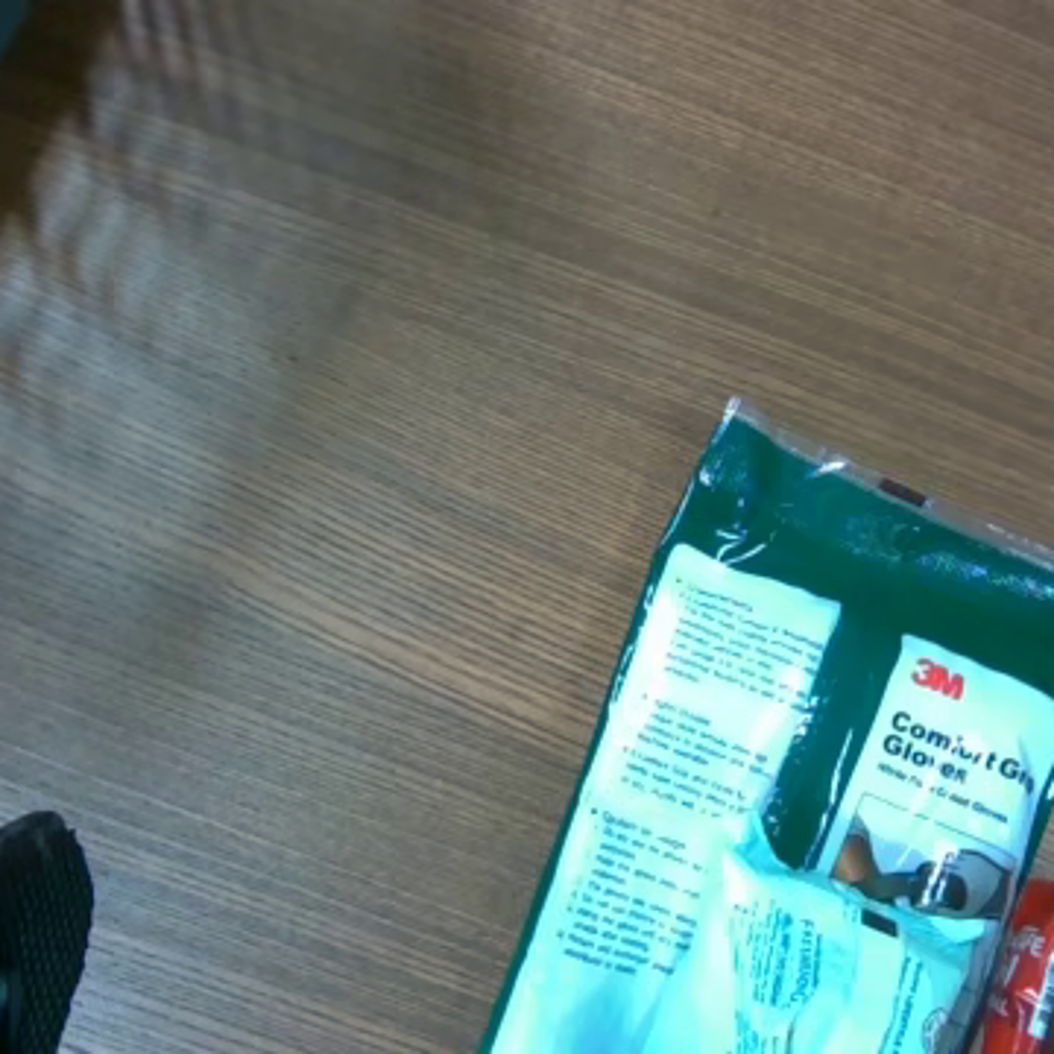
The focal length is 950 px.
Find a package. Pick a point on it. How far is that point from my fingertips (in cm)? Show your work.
Where the fingertips would meet: pixel (577, 866), depth ≈ 9.5 cm
Package: pixel (821, 791), depth ≈ 26.5 cm
Forward = object depth − fingertip depth = 26.5 − 9.5 = 17.0 cm
Right of the fingertips ≈ 6.6 cm
Down from the fingertips ≈ 3.9 cm
Distance = √(forward² + right² + down²) = √(17.0² + 6.6² + 3.9²) = 18.6 cm
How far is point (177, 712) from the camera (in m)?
0.267
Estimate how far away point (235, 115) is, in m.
0.299
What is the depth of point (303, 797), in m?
0.266
